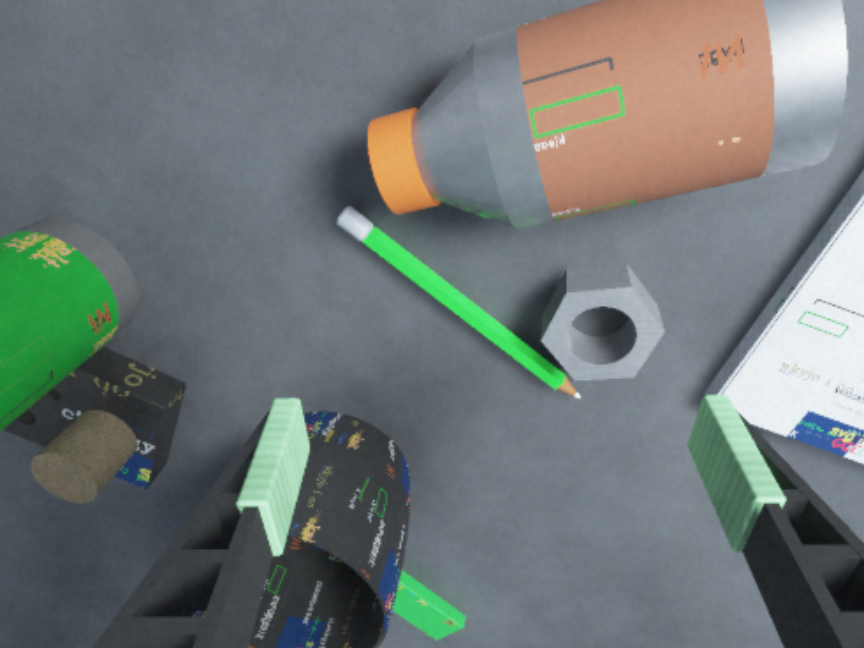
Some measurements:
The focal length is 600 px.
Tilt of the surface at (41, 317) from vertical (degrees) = 0
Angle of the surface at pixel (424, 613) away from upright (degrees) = 89
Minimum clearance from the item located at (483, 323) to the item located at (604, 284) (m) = 0.009
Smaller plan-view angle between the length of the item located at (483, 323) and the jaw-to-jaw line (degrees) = 38
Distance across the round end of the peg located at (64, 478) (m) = 0.030
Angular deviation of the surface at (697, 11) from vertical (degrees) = 42
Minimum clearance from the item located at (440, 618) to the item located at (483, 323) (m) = 0.158
